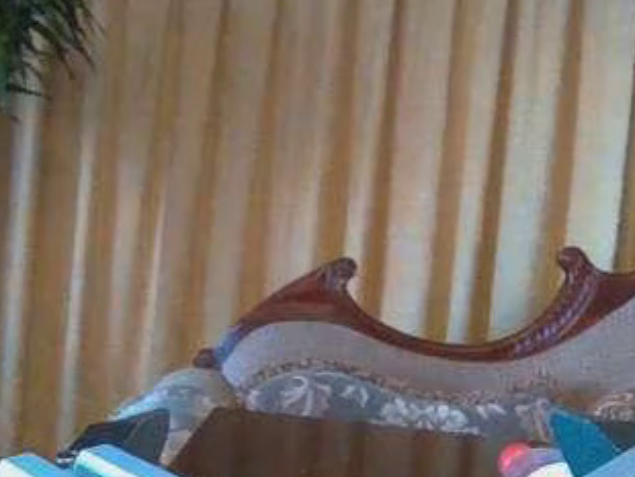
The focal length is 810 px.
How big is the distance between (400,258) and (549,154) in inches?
21.95

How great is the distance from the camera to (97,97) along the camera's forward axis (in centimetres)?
254.7

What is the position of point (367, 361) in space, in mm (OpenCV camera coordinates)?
(118, 288, 1894)

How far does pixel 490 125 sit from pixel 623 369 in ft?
2.99

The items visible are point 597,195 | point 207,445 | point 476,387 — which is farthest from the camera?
point 597,195

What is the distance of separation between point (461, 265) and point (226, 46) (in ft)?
3.29

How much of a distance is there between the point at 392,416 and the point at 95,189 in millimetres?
1311

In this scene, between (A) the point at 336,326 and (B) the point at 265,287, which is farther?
(B) the point at 265,287

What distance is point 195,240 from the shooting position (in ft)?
8.39

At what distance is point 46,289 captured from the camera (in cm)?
257.0

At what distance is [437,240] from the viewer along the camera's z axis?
2.51 meters

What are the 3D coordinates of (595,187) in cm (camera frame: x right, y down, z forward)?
(84.3, -15.6, 244.3)

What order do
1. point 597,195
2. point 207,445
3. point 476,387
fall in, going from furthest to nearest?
1. point 597,195
2. point 476,387
3. point 207,445

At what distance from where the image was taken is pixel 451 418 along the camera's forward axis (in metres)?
1.73

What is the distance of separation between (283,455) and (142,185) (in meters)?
1.95

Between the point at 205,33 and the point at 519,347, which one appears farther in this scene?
the point at 205,33

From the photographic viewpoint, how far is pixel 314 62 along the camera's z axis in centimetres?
250.6

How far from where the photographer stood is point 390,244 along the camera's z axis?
2.52 meters

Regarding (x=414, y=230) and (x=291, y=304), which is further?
(x=414, y=230)

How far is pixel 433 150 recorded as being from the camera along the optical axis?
248.8cm

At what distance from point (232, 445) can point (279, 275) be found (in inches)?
70.52

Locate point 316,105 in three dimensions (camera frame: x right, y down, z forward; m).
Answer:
(-0.002, -0.414, 2.509)

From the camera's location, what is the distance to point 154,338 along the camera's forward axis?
2584 mm
